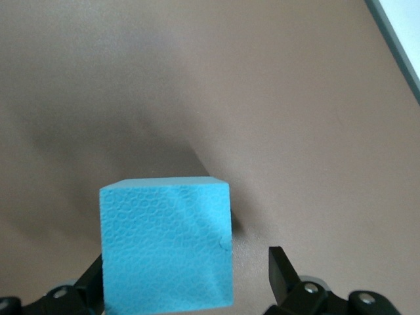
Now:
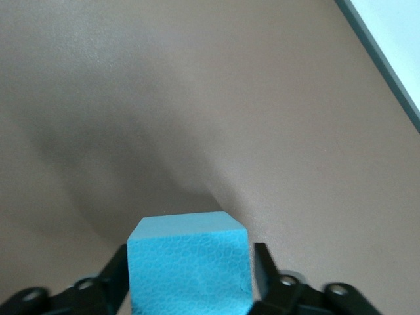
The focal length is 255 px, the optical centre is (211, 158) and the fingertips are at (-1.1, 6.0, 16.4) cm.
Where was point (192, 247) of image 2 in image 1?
[170, 199]
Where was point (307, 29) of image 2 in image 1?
out of view
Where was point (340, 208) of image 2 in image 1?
[335, 181]
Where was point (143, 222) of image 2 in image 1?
[123, 181]
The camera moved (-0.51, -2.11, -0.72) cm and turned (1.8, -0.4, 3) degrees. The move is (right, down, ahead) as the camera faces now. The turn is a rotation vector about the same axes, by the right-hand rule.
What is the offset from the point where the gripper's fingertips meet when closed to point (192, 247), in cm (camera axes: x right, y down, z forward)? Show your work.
Match in image 1: (170, 199)
Lens distortion: small
Corrected for the turn = (170, 199) rotated by (-1.8, 0.4, -3) degrees = (174, 209)
Disparity in y = 209 − 247 = -38 px
Pixels from centre = 209 − 158 = 51 px
Depth = (focal length × move down − pixels from centre × move ahead) ÷ disparity = (255 × (-2.11) − 51 × (-0.72)) ÷ (-38) = (-538.05 − (-36.72)) ÷ (-38) = -501.33 ÷ (-38) = 13.2 cm
Right of the camera = (x − centre x) × depth ÷ focal length = (192 − 211) × 13.2 ÷ 255 = -1.0 cm
Down from the camera = (y − centre y) × depth ÷ focal length = (247 − 158) × 13.2 ÷ 255 = 4.6 cm
From the fingertips = (right, down, depth) − fingertips = (-1.0, 4.6, 13.2) − (-1.1, 6.0, 16.4) = (0.1, -1.4, -3.2) cm
Between the fingers? maybe
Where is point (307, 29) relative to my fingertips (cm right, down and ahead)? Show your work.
Match in image 1: out of view, so can't triangulate
Depth ≈ 20.2 cm
Right of the camera = (x − centre x) × depth ÷ focal length = (307 − 211) × 20.2 ÷ 255 = 7.6 cm
Down from the camera = (y − centre y) × depth ÷ focal length = (29 − 158) × 20.2 ÷ 255 = -10.2 cm
From the fingertips = (right, down, depth) − fingertips = (7.6, -10.2, 20.2) − (-1.1, 6.0, 16.4) = (8.7, -16.2, 3.8) cm
Between the fingers? no
